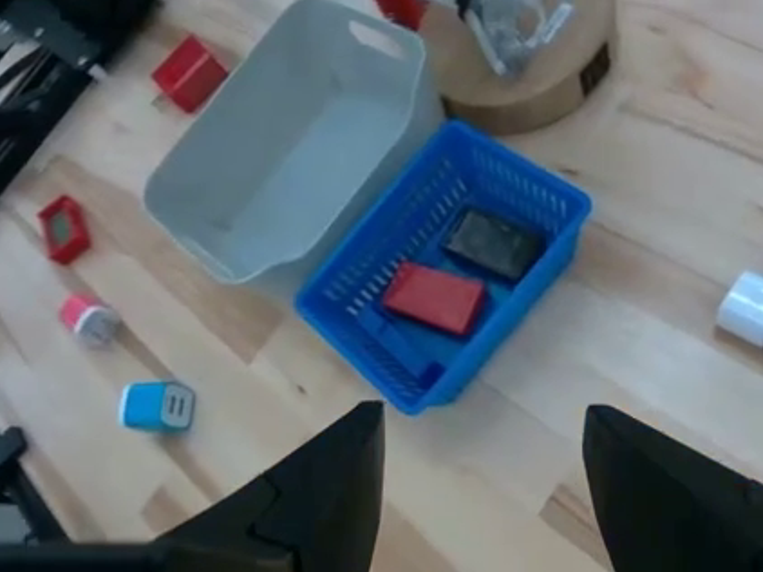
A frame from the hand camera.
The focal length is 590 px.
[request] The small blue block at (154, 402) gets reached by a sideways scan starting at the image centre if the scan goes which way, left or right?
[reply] left
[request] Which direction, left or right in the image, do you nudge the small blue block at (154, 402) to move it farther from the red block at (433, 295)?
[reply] left
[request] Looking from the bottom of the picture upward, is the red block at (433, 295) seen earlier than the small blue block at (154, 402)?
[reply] no
